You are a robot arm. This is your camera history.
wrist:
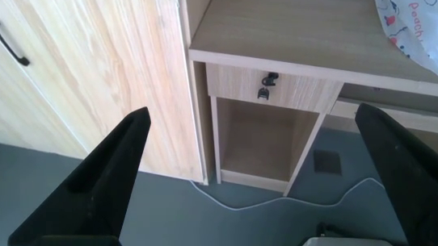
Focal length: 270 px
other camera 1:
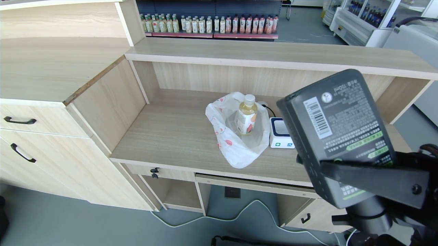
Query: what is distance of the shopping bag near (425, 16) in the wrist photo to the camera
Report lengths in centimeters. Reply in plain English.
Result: It's roughly 46.7 cm from the lens.
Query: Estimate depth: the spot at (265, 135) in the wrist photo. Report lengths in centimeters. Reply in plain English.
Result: Depth: 110.7 cm.
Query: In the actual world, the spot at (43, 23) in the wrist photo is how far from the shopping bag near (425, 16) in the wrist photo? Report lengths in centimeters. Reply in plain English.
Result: Around 74.7 cm.
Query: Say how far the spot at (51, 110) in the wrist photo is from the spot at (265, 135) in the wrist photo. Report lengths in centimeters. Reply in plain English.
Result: Estimated: 76.9 cm.
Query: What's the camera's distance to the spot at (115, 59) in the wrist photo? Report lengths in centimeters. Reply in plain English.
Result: I'd estimate 60.5 cm.
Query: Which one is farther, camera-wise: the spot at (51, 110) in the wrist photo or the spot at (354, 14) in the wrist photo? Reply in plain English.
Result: The farther one is the spot at (51, 110) in the wrist photo.
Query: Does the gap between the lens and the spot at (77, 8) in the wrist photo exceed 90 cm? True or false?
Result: false
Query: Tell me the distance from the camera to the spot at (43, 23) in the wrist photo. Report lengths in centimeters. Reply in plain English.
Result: 56.5 cm from the camera.
